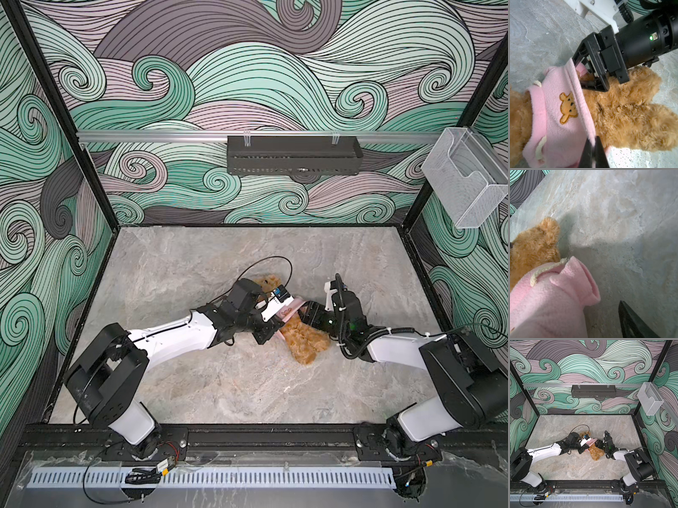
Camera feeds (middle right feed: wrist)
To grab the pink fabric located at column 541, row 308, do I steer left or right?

left

